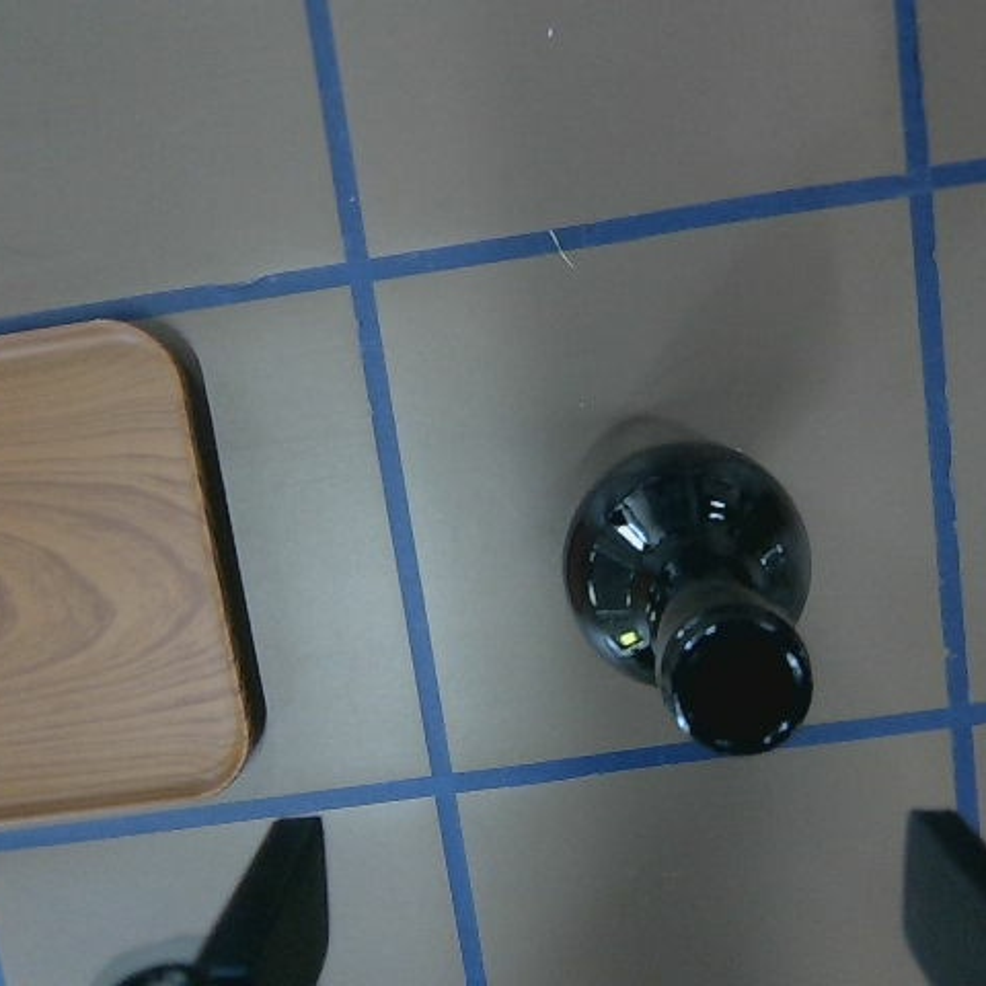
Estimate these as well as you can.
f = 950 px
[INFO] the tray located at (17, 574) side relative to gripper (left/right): left
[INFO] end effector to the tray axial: 26.6 cm
